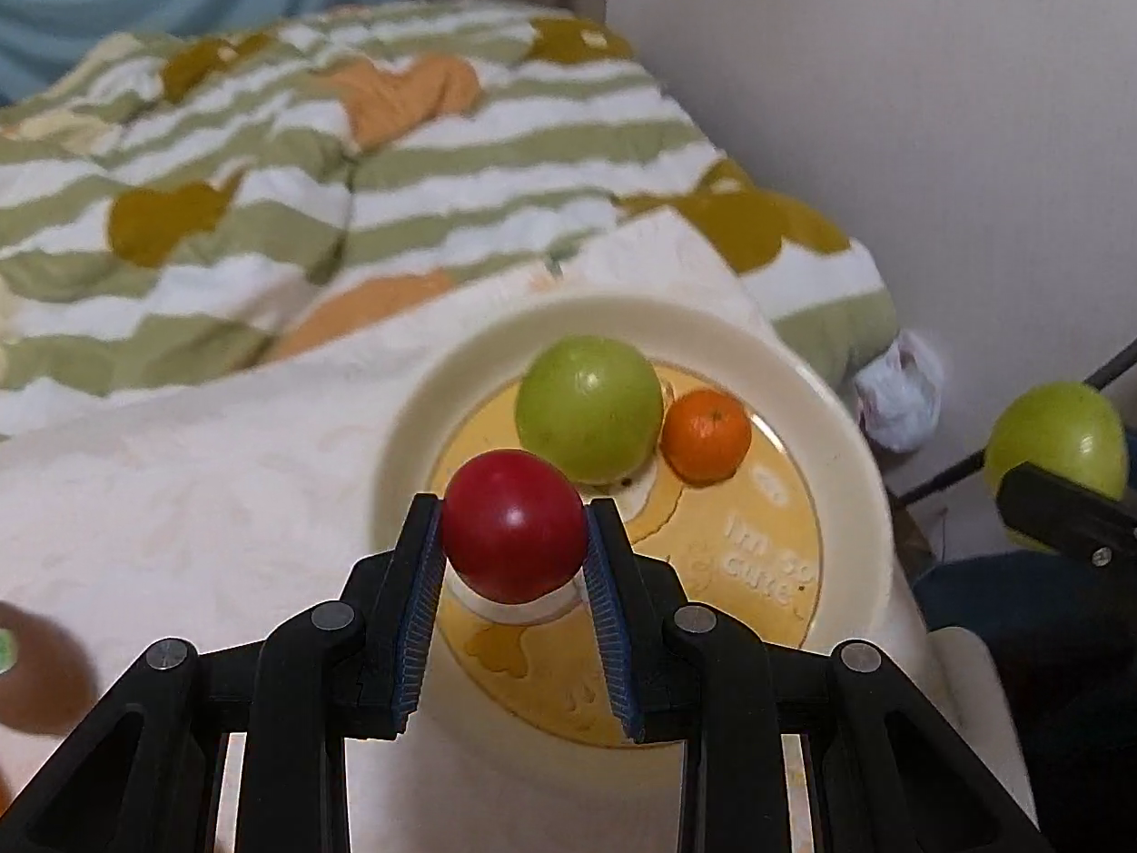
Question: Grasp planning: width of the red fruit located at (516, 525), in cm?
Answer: 2.9 centimeters.

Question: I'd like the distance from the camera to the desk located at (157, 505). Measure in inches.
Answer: 7.7 inches.

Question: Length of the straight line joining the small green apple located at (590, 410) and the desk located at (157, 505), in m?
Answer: 0.181 meters.

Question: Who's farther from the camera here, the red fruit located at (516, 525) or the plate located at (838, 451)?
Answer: The plate.

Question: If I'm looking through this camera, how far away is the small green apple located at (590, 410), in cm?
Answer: 18.3 centimeters.

